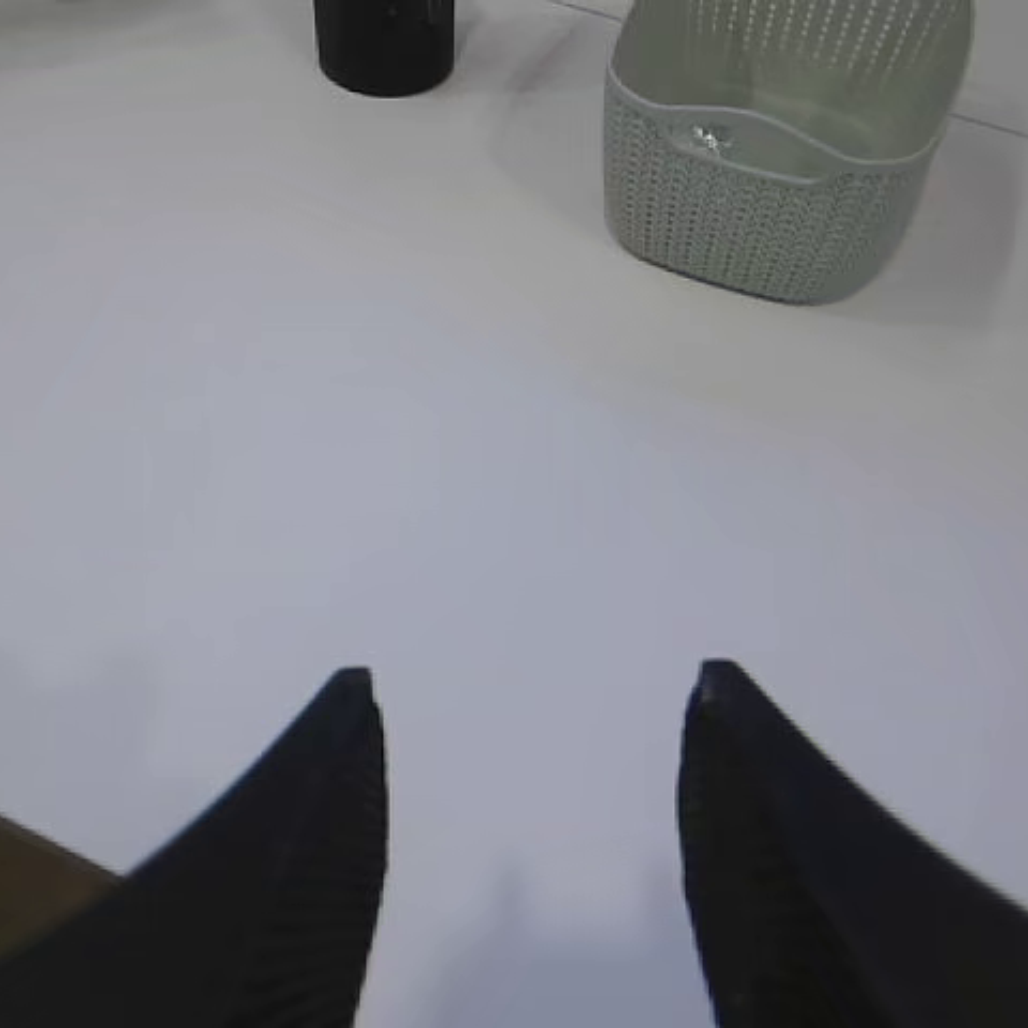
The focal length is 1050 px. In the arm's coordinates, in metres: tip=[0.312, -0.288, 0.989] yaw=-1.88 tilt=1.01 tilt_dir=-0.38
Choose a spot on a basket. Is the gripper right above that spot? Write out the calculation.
Basket: pixel (776, 127)
Going straight down, the gripper lands at: (442, 979)
Error right in the picture: about 0.129 m
Error up in the picture: about 0.317 m
Picture right, in the arm's axes = (cos(yaw), sin(yaw)) = (cos(-1.88), sin(-1.88)) = (-0.304, -0.953)
Picture up, in the arm's axes = (-sin(yaw), cos(yaw)) = (0.953, -0.304)
Move = error right * picture right + error up * picture up = 0.129 * (-0.304, -0.953) + 0.317 * (0.953, -0.304) = (0.263, -0.219) m
New position = tip + move = (0.312, -0.288) + (0.263, -0.219) = (0.575, -0.507) m
Distance to move = sqrt(0.263^2 + (-0.219)^2) = 0.342 m
Lined up (within 0.02 m)? 0.342 >= 0.02, so no
